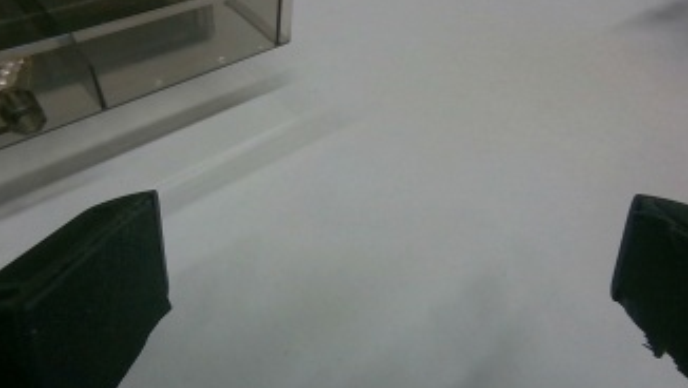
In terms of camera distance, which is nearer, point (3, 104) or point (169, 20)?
point (3, 104)

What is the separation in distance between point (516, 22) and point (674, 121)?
114mm

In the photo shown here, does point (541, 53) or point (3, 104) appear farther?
point (541, 53)

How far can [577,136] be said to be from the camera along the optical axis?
0.751ft

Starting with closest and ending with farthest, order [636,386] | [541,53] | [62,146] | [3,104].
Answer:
[3,104], [636,386], [62,146], [541,53]

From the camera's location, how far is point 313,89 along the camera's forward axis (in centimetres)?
22.7

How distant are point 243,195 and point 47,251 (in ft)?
0.368

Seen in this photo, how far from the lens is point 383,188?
0.189 metres

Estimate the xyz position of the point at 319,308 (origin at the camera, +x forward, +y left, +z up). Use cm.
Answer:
(15.0, 0.8, -3.8)

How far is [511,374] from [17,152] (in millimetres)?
198

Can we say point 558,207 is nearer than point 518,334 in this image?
No

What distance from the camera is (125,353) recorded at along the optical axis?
74mm

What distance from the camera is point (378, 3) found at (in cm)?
29.6

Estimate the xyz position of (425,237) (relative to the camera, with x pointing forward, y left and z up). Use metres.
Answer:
(0.175, -0.031, -0.017)

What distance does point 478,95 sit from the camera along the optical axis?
241 mm

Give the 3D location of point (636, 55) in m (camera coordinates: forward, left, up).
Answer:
(0.292, -0.188, 0.089)

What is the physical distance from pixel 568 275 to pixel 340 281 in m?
0.087

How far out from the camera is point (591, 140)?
0.228m

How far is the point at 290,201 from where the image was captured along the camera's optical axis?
0.178 meters

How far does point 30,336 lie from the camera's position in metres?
0.056

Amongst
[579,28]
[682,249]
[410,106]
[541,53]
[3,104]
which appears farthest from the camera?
[579,28]

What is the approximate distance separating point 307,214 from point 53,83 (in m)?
0.092

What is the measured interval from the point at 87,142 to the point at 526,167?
0.190 m
